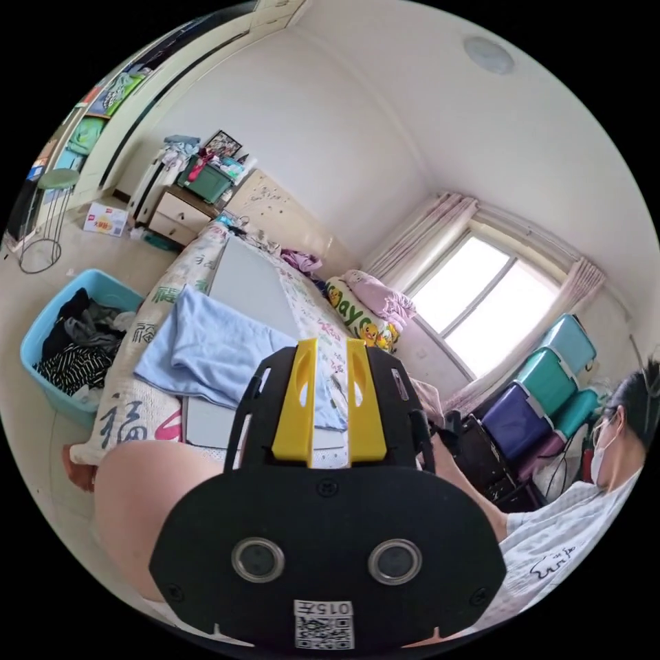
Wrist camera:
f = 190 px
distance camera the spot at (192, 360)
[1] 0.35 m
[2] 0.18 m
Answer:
1
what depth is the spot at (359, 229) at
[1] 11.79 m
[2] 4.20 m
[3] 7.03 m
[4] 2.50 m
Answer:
4
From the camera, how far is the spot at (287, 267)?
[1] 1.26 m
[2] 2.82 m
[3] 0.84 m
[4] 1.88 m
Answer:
4
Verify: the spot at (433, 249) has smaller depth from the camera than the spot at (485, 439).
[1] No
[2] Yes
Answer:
1
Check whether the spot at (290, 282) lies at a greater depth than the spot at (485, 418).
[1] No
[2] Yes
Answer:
2
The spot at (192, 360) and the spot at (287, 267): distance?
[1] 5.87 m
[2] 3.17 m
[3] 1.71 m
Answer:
3
